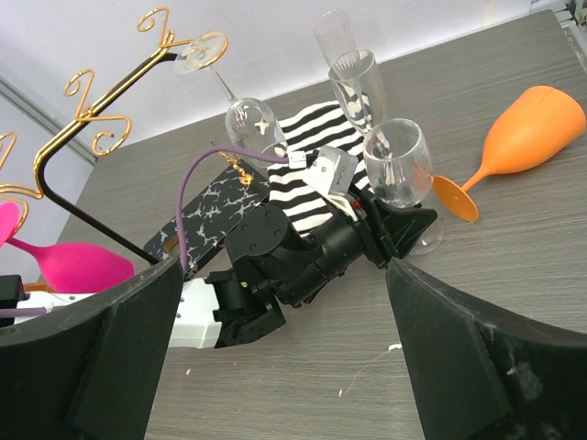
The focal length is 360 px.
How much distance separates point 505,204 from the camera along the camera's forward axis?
1.502 ft

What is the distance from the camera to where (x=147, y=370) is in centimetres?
11.4

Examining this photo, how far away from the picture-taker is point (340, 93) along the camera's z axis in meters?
0.412

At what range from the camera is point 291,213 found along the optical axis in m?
0.592

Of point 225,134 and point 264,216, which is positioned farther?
point 225,134

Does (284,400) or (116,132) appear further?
(116,132)

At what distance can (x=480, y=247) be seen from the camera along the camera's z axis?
443 millimetres

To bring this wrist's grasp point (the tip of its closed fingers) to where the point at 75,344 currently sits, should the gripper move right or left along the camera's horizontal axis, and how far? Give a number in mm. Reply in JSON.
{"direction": "left", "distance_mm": 43}

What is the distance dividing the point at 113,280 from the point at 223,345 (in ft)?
0.613

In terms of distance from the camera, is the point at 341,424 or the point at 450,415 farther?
the point at 341,424

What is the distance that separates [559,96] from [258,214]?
0.376 meters

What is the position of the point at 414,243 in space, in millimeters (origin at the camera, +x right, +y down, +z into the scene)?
(150, 23, 432)

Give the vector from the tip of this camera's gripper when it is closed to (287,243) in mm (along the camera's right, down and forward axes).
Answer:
(1, 0, 186)

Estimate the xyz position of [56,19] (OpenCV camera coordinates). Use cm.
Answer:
(-47.7, -42.0, 73.1)

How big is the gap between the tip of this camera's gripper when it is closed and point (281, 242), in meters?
0.179

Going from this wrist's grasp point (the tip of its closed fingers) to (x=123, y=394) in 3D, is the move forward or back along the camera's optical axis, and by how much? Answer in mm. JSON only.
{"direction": "back", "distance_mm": 52}

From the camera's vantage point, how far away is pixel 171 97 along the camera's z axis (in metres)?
0.871

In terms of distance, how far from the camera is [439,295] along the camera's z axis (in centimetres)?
10.1

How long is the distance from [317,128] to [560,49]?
0.395 metres

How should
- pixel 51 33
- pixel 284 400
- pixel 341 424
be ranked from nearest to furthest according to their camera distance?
pixel 341 424, pixel 284 400, pixel 51 33

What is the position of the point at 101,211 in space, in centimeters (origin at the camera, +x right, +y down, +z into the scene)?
(-45.7, -3.1, 87.3)

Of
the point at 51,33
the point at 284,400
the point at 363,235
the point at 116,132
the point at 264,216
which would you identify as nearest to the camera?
the point at 264,216

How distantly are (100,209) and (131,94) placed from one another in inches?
11.46

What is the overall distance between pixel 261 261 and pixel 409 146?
0.633 feet

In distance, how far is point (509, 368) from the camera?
68 millimetres

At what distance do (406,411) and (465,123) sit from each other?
41.9cm

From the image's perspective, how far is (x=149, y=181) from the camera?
33.39 inches
